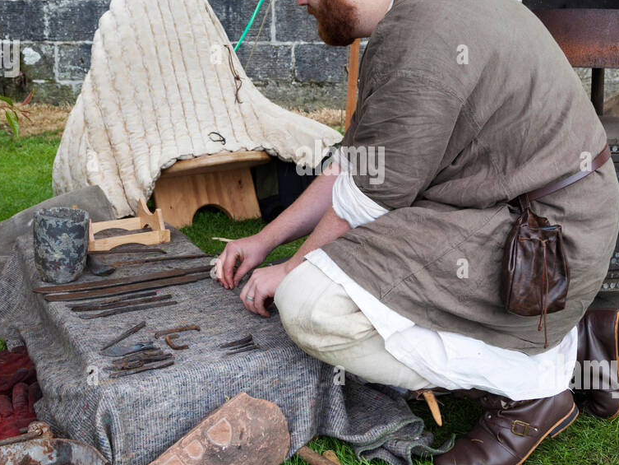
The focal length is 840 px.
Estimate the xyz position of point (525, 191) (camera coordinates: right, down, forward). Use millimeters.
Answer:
(633, -120, 2421)

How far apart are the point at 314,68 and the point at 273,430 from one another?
214 inches

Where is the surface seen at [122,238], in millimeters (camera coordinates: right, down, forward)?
(-870, 25, 3928)

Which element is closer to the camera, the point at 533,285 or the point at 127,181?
the point at 533,285

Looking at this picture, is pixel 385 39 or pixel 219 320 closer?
pixel 385 39

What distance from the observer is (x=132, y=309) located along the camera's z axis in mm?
3133

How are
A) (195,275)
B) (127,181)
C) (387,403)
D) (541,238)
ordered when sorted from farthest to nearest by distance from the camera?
(127,181), (195,275), (387,403), (541,238)

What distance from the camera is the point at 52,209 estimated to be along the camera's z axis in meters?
3.64

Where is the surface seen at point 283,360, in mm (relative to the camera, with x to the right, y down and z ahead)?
(-83, 411, 2708)

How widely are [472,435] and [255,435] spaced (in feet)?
2.27

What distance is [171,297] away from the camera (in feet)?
10.7

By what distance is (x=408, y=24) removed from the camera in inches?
92.6

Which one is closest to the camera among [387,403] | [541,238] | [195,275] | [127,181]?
[541,238]

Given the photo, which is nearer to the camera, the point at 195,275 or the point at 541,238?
the point at 541,238

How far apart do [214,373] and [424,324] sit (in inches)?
26.4

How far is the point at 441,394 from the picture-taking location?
3132 millimetres

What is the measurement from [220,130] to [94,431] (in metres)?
2.84

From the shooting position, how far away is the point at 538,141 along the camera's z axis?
243 centimetres

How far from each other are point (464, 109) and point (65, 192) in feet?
10.6

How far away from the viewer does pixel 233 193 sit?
539cm

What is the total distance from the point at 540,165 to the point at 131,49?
3.43m

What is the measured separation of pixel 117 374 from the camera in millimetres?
2573

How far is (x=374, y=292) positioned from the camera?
7.99 feet
